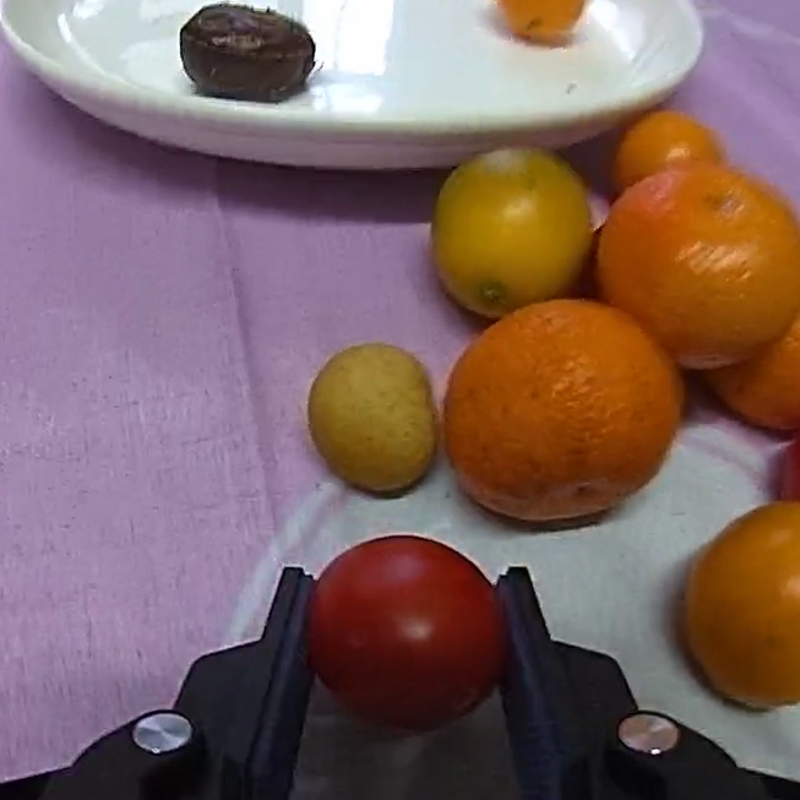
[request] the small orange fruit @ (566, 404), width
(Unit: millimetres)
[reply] Something like 43 millimetres.
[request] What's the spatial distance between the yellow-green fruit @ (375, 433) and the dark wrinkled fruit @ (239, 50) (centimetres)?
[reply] About 13.2 centimetres, straight-line.
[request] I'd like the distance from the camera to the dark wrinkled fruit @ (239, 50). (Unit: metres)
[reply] About 0.199 metres.
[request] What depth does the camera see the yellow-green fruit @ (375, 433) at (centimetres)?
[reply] It's 13.8 centimetres away.
